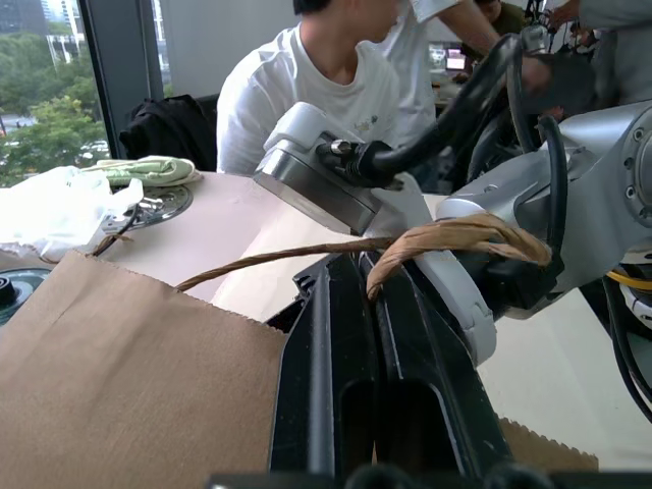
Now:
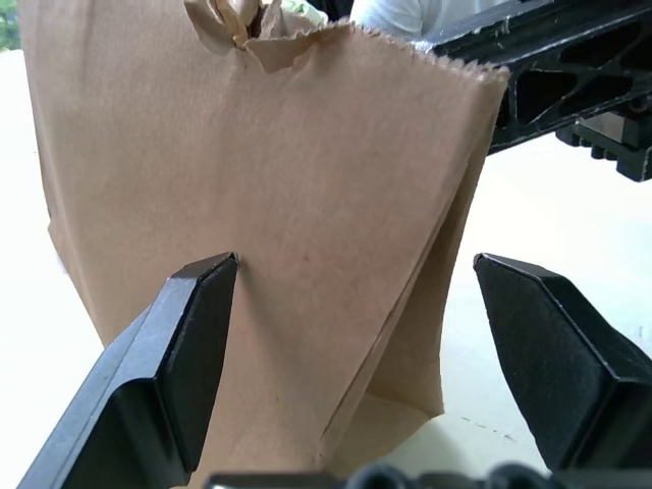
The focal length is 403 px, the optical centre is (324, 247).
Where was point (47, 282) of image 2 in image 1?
out of view
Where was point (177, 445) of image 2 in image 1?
on the gripper
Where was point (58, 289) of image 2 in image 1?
out of view
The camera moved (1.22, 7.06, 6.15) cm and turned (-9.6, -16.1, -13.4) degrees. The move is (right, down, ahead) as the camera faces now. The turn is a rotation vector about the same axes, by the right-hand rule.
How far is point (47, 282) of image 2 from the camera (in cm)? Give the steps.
In image 1: out of view, so can't triangulate
Depth ≈ 19.2 cm
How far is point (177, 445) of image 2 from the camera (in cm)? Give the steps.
In image 1: it moves with the camera, so can't triangulate
Depth ≈ 6.6 cm
